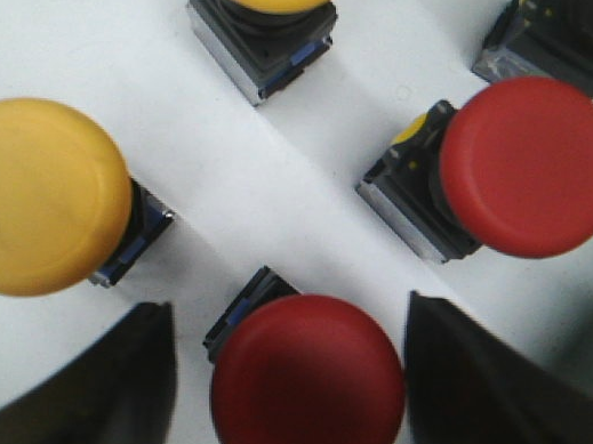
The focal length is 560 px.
Input: Which of the two, point (373,329) or point (247,237), is further from the camera? Reply in plain English.
Output: I think point (247,237).
Input: How far away from the viewer does point (29,303) sit? Reply in plain English.
Output: Around 18 cm.
Input: Any idea how far point (510,97) is from point (82,311)? Reply in plain English.
Output: About 14 cm apart.
Input: Give me the direct distance from point (159,51) to point (247,237). Reply in plain English.
Output: About 7 cm apart.
Input: Point (510,97) and point (82,311): which is further from the camera? Reply in plain English.
Output: The farther one is point (82,311).
Input: What's the camera's distance to point (523,242)? Reply in plain English.
Output: That's 12 cm.
